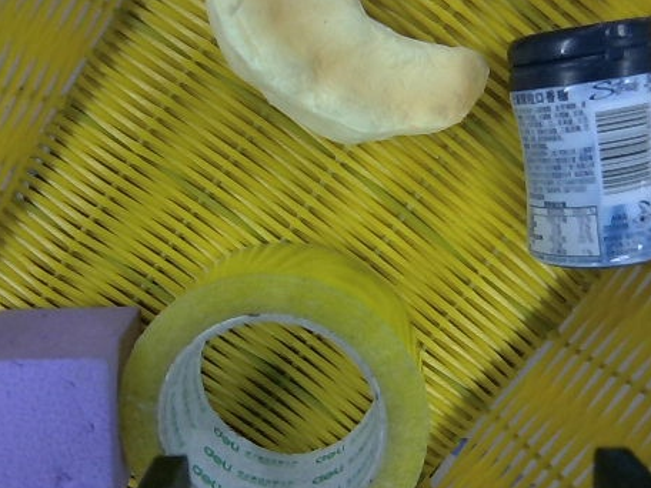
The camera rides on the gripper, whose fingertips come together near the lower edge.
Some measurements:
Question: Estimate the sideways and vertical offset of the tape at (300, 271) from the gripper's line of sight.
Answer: You'd go 2.6 centimetres to the left and 3.5 centimetres up.

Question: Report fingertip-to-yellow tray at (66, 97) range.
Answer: About 19.2 centimetres.

